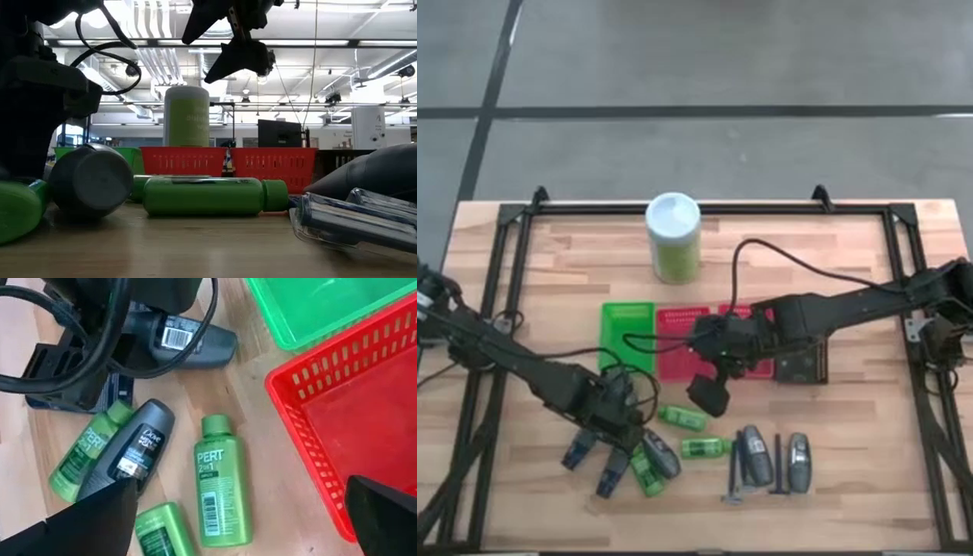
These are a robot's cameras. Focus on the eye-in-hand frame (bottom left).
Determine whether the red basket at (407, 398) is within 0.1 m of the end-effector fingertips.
No.

